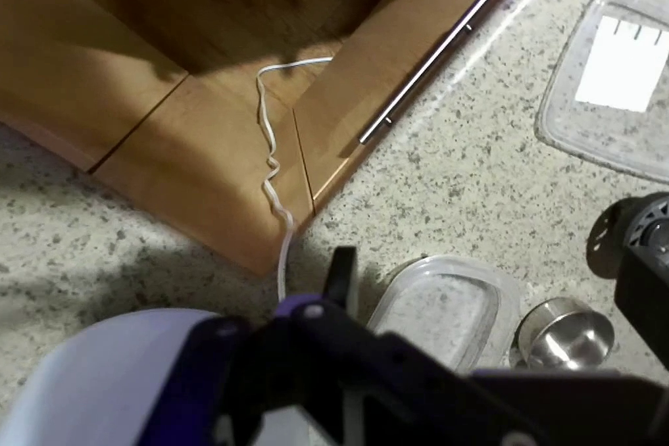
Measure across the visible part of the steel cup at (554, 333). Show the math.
Physical size ≈ 11.4 cm
Opposite edges: (515, 334), (614, 332)
Apparent size = √((614 - 515)² + (334 - 332)²) = 99 px
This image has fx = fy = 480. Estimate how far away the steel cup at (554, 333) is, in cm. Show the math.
Depth = focal length × physical size / apparent size = 480 × 11.4 / 99 = 55.3 cm
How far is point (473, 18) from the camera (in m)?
0.462
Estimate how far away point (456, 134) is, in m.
0.469
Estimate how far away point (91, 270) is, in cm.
43.4
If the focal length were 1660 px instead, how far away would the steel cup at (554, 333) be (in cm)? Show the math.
Depth = focal length × physical size / apparent size = 1660 × 11.4 / 99 = 191.2 cm
